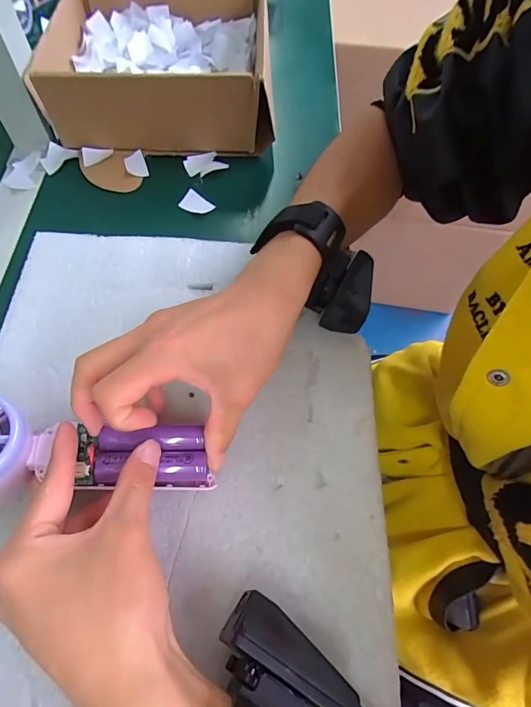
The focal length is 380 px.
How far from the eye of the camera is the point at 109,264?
12.71 inches

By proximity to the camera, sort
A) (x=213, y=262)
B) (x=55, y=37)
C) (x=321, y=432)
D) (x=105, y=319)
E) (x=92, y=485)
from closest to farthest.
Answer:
1. (x=92, y=485)
2. (x=321, y=432)
3. (x=105, y=319)
4. (x=213, y=262)
5. (x=55, y=37)

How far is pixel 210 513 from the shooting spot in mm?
238

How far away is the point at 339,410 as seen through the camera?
10.77 inches

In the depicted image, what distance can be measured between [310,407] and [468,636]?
0.888 feet

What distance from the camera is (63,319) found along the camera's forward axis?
29.4 cm

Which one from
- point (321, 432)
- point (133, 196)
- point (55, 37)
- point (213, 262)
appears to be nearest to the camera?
point (321, 432)

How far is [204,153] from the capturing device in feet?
1.324

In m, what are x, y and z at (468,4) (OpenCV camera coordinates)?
(0.128, -0.220, 0.268)

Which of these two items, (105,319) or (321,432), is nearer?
(321,432)

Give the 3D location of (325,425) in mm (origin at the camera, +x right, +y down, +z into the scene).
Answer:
(41, 51, 269)

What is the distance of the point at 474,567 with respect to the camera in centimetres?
32.7

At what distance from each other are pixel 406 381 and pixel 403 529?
5.82 inches

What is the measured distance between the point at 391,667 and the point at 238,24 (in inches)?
23.95

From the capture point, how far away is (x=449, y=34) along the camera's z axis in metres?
0.265

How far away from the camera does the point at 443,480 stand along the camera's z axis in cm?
36.2

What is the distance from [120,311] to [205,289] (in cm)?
7.0

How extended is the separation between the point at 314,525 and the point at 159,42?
528 millimetres

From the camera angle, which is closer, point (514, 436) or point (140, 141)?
point (514, 436)

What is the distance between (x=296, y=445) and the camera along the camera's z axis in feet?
0.861

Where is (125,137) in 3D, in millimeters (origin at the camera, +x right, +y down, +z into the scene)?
(-137, -209, 383)

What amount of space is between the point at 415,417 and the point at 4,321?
37.9 cm
